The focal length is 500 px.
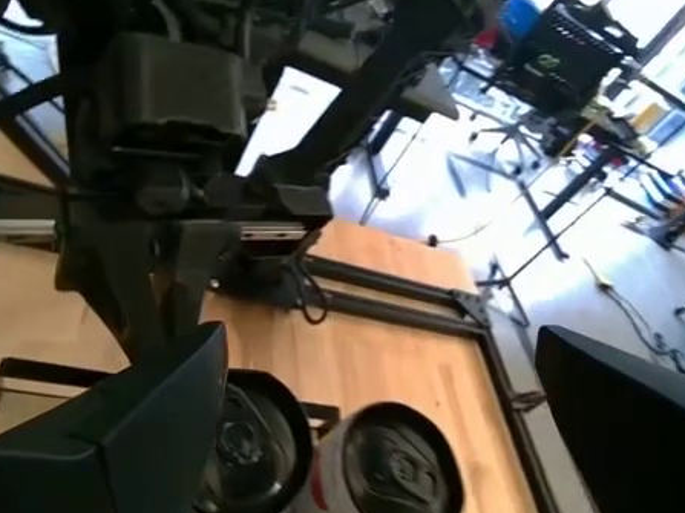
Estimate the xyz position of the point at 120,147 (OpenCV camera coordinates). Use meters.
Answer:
(-0.089, -0.044, 0.200)

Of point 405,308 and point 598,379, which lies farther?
point 405,308

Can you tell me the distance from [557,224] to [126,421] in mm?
3734

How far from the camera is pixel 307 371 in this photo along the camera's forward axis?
0.574 m

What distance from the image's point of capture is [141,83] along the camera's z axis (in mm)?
175

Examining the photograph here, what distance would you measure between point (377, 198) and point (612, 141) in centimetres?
127.9

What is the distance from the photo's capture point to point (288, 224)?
0.267 meters

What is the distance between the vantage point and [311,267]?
67.1 cm

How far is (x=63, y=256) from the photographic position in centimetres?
20.1

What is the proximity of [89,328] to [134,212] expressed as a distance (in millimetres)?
326

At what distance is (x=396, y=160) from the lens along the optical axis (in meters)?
2.987

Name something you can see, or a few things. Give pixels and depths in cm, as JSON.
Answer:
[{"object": "black-topped cans", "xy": [256, 440], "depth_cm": 17.7}]

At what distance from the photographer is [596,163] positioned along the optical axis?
124.63 inches

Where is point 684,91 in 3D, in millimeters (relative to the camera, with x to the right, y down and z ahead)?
(2977, -1442, 4250)

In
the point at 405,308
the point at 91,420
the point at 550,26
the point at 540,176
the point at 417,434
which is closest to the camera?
the point at 91,420

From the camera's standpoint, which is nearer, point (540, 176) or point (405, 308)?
point (405, 308)

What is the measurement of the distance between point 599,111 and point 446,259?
2174 mm

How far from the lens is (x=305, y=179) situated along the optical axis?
0.495 meters
